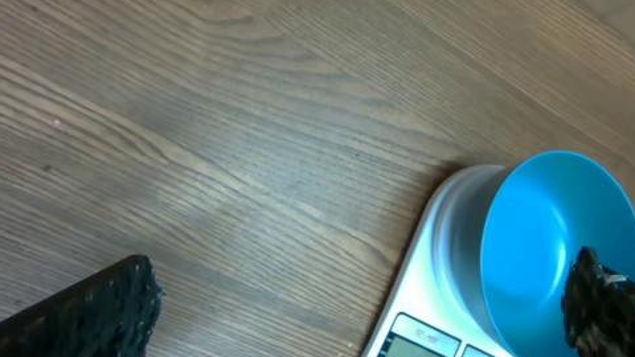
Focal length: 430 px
Operator: Along the line the hand is pointing, how far ahead of the fingertips does the blue bowl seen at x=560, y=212 lie? Roughly is fine.
Robot: 253 millimeters.
Operator: Left or right: which way must the jaws travel to line up with the white scale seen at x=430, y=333?
Robot: Right.
Operator: How far above or below the gripper's pointing line does the white scale sit in the in-hand camera? Roughly is fine.
Robot: 239 millimeters down.
Operator: Is the blue bowl sitting left or right of the fingertips?
Robot: Right.
